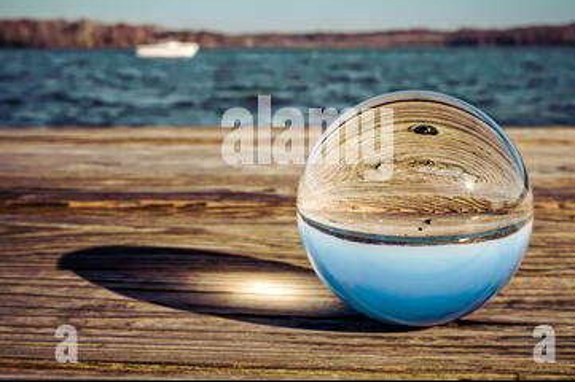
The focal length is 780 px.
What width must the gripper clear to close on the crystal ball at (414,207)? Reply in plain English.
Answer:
About 80 millimeters across.
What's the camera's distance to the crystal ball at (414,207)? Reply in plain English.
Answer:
About 262 millimeters from the camera.
